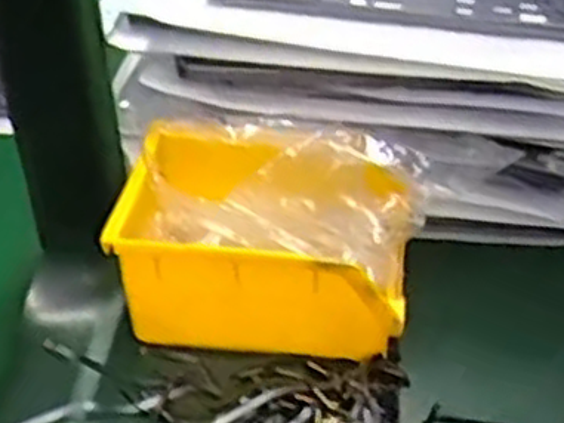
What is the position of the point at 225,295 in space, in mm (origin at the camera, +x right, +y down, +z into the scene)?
(-26, 39, 461)

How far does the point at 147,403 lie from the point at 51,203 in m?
0.12

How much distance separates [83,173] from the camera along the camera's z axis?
20.19 inches

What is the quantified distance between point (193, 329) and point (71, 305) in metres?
0.07

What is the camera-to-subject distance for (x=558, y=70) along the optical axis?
522 mm

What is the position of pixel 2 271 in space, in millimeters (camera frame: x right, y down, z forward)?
(-150, 33, 540)

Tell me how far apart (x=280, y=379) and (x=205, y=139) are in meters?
0.13

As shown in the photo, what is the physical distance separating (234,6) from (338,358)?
0.659 feet

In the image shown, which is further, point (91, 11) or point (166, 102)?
point (166, 102)

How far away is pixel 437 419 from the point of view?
450 millimetres

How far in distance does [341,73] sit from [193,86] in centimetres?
8.1

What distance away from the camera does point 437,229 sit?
0.56 meters

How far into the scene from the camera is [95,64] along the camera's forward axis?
1.612 ft

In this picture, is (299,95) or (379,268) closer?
(379,268)

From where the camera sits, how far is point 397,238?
50.3 cm

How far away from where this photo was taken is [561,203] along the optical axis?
0.52 m

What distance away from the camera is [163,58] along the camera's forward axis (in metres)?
0.54

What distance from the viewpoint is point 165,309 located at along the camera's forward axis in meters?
0.47

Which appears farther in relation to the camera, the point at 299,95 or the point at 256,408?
the point at 299,95

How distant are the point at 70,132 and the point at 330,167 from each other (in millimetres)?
131

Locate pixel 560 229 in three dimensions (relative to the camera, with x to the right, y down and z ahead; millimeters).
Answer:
(157, 10, 548)
